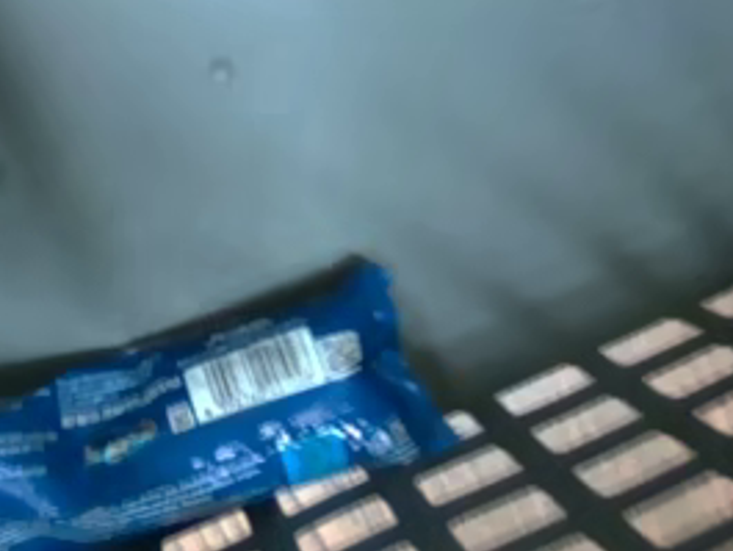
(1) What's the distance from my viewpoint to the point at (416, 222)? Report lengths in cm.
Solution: It's roughly 28 cm from the lens.
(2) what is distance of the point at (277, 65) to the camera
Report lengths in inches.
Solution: I'd say 10 in.
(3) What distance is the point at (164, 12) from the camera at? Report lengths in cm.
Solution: Approximately 25 cm.
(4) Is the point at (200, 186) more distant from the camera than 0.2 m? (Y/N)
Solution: Y
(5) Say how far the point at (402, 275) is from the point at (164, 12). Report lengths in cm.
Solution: Looks like 10 cm.
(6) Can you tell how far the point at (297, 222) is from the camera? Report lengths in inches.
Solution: About 11 in from the camera.
